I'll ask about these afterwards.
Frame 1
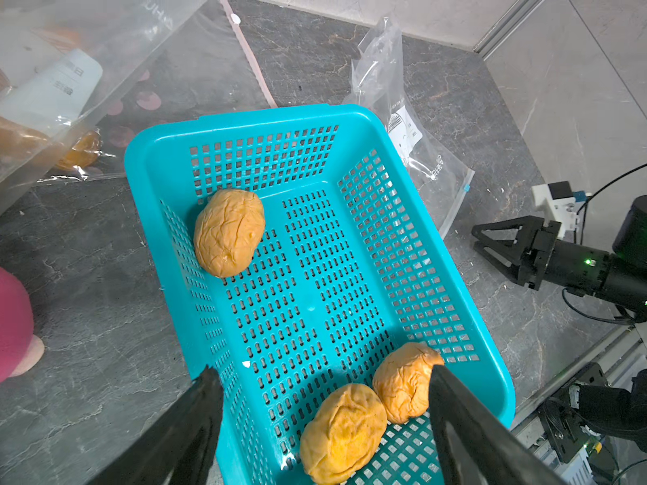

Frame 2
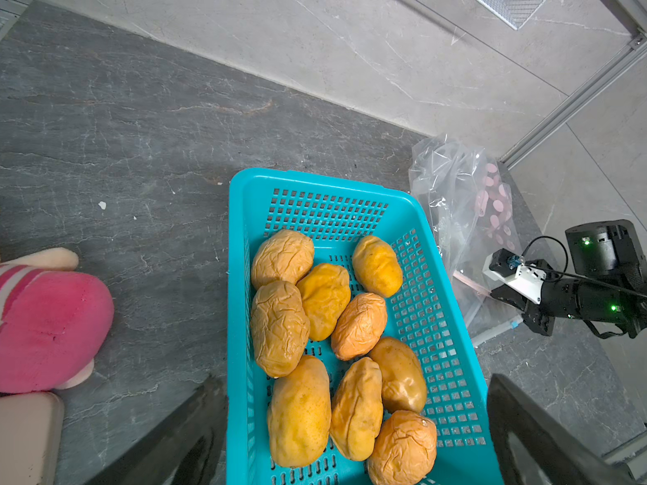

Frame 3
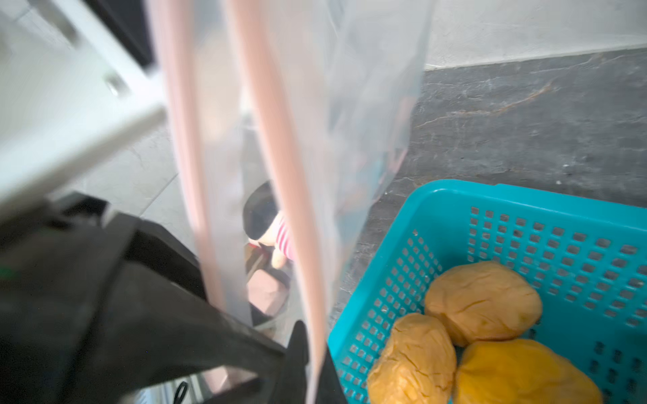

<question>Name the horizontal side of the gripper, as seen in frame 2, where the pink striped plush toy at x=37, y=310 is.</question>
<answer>left</answer>
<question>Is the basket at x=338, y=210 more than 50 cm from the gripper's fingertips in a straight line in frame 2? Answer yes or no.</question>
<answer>no</answer>
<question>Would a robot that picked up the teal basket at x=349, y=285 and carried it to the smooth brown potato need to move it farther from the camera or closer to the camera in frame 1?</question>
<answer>closer</answer>
